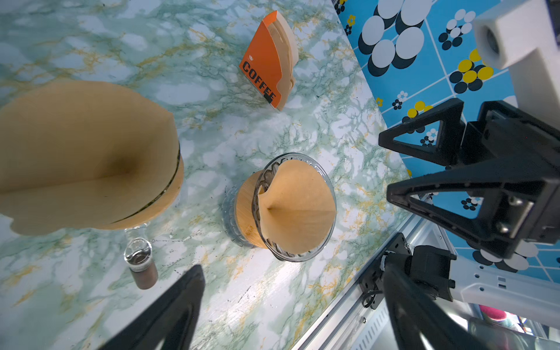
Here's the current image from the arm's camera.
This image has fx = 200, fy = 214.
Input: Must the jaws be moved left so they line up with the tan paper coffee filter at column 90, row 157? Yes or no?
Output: yes
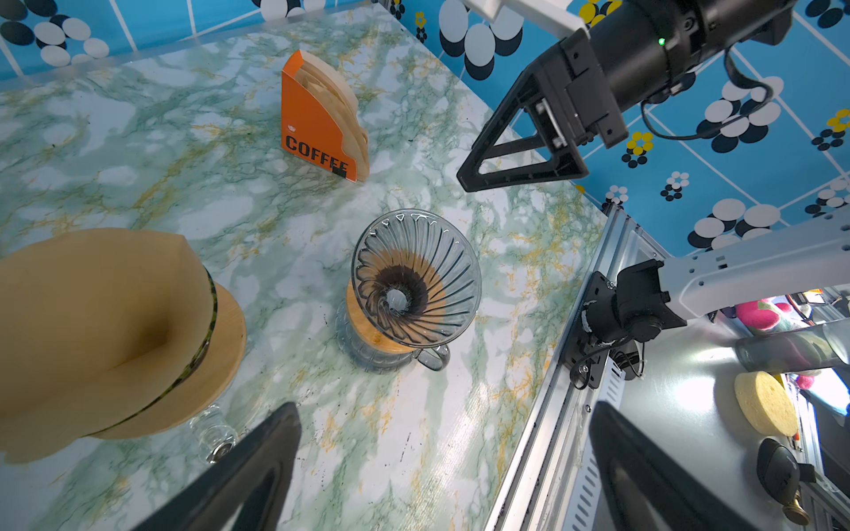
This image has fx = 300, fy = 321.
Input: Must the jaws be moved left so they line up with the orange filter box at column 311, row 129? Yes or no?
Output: yes
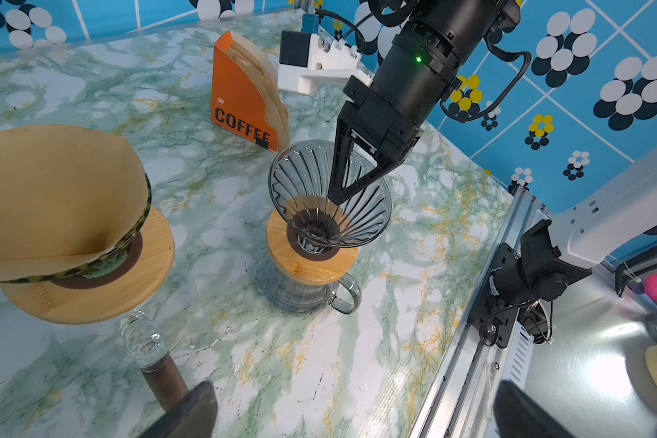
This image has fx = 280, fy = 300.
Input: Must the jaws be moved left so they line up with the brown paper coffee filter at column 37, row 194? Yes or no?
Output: yes
